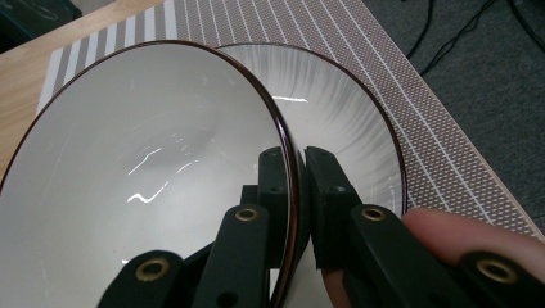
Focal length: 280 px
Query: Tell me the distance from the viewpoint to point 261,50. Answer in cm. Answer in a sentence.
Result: From the viewpoint of this photo, point 261,50 is 17.2 cm away.
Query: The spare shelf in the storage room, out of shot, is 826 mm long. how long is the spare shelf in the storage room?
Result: The spare shelf is 826 mm long.
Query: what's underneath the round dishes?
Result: The dishes are on a striped, patterned mat.
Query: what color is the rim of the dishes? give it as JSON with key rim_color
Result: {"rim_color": "brown"}
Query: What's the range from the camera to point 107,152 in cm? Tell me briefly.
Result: The photo places point 107,152 at a depth of 17.8 cm.
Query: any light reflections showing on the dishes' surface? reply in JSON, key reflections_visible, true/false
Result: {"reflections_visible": true}
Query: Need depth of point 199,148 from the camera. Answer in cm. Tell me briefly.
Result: The z-distance from the camera to point 199,148 is 18.0 cm.
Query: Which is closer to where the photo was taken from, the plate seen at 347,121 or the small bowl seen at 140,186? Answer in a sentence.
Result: Of the two, the plate seen at 347,121 and the small bowl seen at 140,186, the one nearest the camera is the plate.
